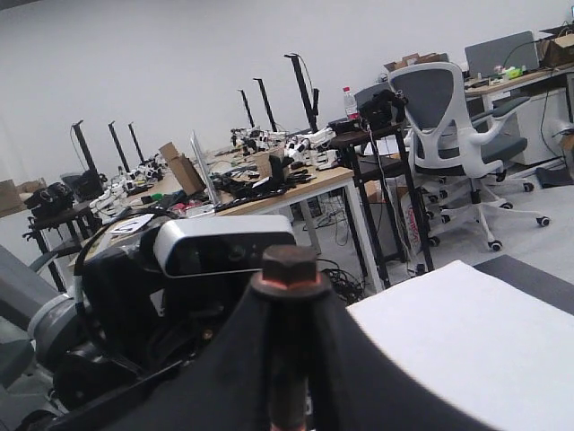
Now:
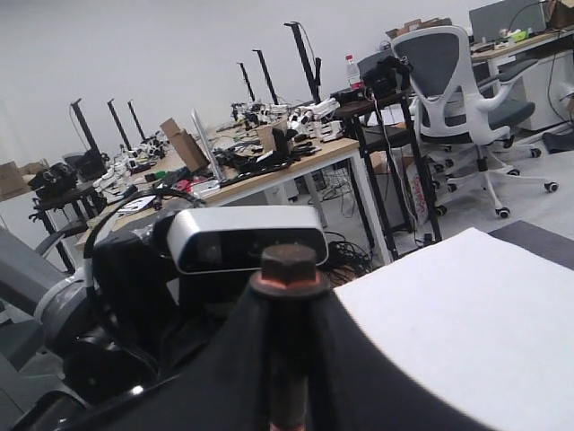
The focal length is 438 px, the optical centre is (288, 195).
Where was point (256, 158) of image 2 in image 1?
[253, 184]
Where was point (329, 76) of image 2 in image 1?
[327, 106]
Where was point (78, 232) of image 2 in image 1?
[71, 252]
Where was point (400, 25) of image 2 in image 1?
[398, 59]
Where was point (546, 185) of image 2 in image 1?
[538, 219]
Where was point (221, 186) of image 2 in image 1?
[217, 210]
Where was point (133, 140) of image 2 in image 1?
[131, 162]
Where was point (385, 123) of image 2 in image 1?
[380, 153]
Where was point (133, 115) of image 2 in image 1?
[133, 137]
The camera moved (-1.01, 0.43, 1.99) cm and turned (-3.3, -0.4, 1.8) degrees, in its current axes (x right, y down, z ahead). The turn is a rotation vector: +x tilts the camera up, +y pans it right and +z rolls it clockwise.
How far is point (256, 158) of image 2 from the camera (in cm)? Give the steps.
Same point in image 1: (253, 184)
Lens distortion: small
With the camera's turn undone = (253, 184) rotated by (3.3, 0.4, -1.8) degrees = (255, 160)
Shift in y = 160 - 158 = 2 px, too small to triangulate
Estimated depth ≈ 197.8 cm
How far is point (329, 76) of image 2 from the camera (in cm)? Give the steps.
Same point in image 1: (327, 106)
Lens distortion: small
With the camera's turn undone = (327, 106) rotated by (3.3, 0.4, -1.8) degrees = (327, 78)
Shift in x = 327 - 329 = -2 px, too small to triangulate
Estimated depth ≈ 449.1 cm
